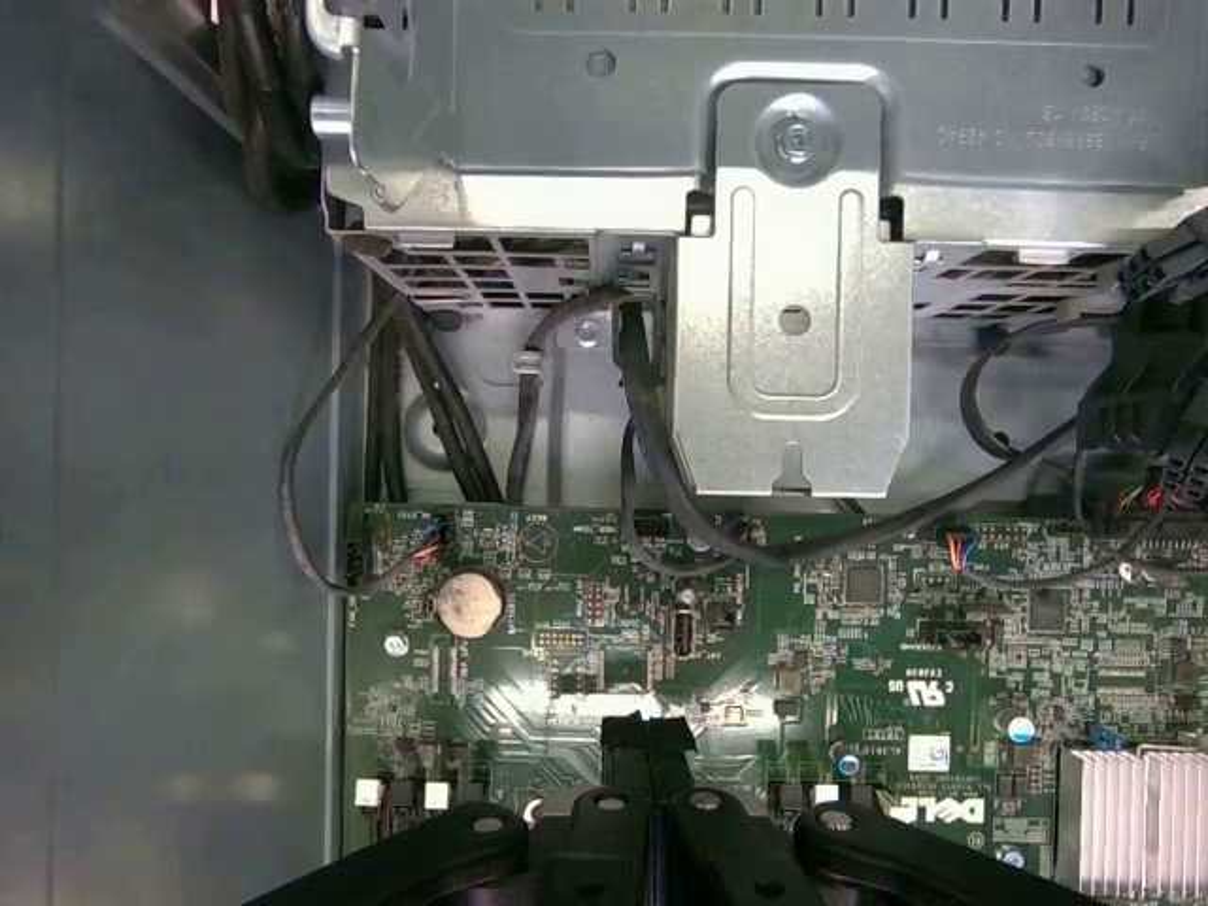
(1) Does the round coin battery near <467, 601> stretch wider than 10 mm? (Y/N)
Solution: Y.
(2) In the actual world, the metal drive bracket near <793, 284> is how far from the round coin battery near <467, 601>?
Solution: 137 mm.
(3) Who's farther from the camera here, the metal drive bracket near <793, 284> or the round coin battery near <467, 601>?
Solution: The round coin battery.
